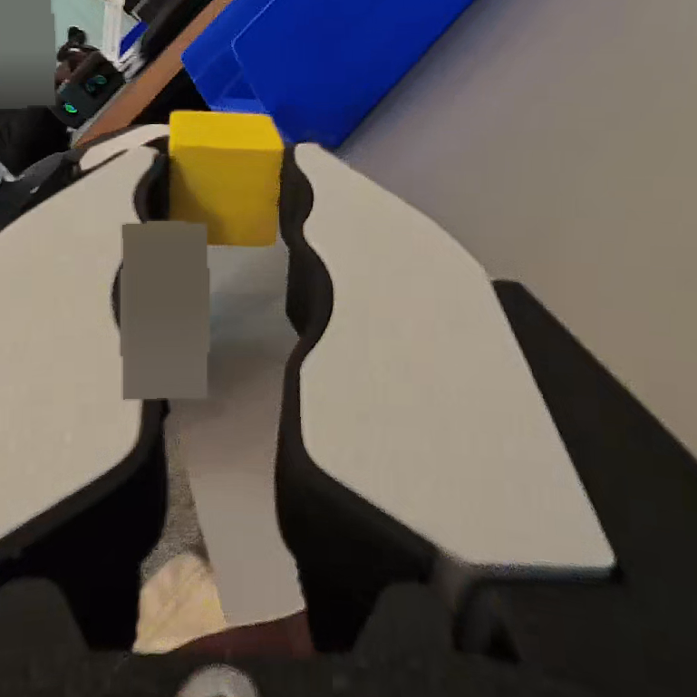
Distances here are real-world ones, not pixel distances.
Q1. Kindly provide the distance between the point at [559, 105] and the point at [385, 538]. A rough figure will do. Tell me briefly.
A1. Around 298 mm.

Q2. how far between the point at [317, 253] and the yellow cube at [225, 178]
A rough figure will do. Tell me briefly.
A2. 35 mm or so.

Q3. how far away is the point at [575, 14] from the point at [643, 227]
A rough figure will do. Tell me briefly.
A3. Straight line: 182 mm.

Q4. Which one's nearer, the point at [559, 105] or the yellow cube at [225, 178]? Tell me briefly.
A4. The yellow cube at [225, 178] is nearer.

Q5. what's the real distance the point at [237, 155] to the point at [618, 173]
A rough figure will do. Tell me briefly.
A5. Roughly 190 mm in a straight line.

